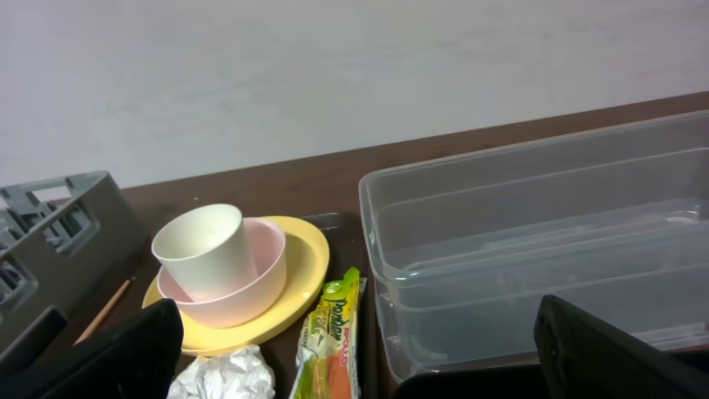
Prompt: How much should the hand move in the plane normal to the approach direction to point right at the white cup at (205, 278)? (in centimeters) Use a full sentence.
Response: Move the gripper 11.6 cm to the left and 10.3 cm down.

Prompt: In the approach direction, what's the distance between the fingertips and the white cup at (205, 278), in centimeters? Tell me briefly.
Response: The white cup at (205, 278): 15.7 cm.

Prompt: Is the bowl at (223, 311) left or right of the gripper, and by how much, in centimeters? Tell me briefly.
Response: 10.6 cm to the left, roughly.

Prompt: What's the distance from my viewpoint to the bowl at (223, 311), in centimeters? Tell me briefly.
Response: Around 29.4 cm.

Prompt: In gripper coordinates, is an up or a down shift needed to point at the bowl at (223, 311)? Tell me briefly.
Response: Shift down.

